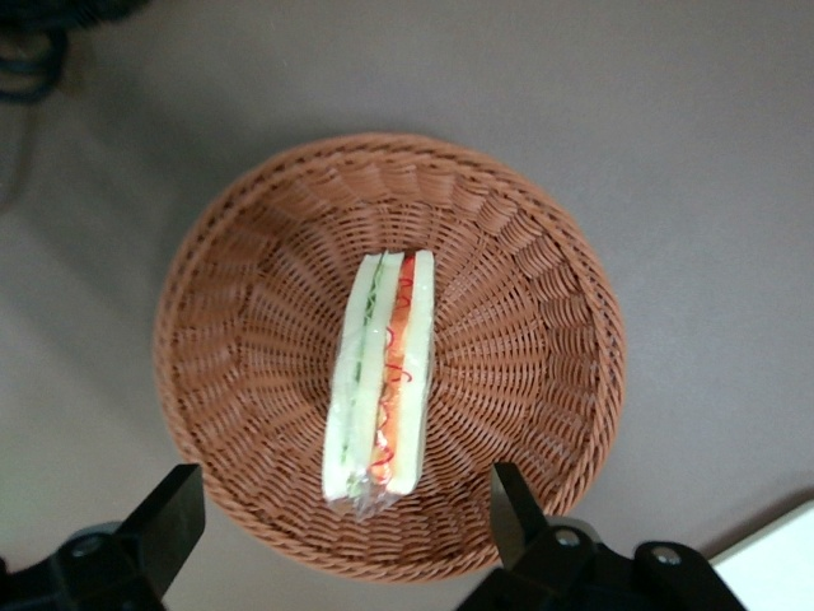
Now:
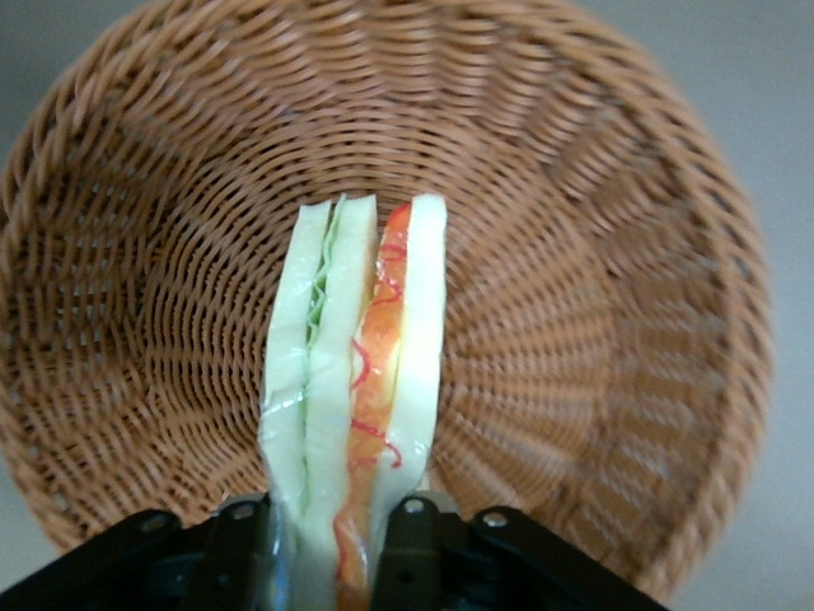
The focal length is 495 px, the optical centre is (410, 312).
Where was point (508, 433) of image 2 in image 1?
[470, 418]
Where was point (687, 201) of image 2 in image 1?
[583, 296]
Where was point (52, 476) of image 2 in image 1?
[185, 407]
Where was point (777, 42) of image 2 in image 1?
[660, 201]
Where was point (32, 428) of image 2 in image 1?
[179, 375]
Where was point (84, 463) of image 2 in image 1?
[201, 402]
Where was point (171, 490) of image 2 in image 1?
[245, 428]
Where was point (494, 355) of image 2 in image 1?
[466, 367]
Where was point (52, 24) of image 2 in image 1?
[219, 125]
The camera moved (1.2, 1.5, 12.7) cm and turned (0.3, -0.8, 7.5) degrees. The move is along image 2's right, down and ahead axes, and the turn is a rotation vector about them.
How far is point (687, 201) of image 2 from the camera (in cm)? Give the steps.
Match in image 1: (583, 296)
Lens distortion: small
Corrected for the turn = (583, 296) rotated by (-0.3, 0.8, -7.5) degrees = (587, 276)
Parallax in x = 587 - 687 = -100 px
Pixels from centre = 587 - 410 = 177 px
Depth = (focal length * move right - pixels from centre * move ahead) / parallax = (495 * 1.2 - 177 * 12.7) / (-100) = (594 - 2247.9) / (-100) = -1653.9 / (-100) = 16.5 cm
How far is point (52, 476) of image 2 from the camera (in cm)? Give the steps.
Match in image 1: (185, 407)
Lens distortion: small
Corrected for the turn = (185, 407) rotated by (-0.3, 0.8, -7.5) degrees = (207, 437)
Parallax in x = 207 - 52 = 155 px
Pixels from centre = 207 - 410 = -203 px
Depth = (focal length * move right - pixels from centre * move ahead) / parallax = (495 * 1.2 - (-203) * 12.7) / 155 = (594 - (-2578.1)) / 155 = 3172.1 / 155 = 20.5 cm
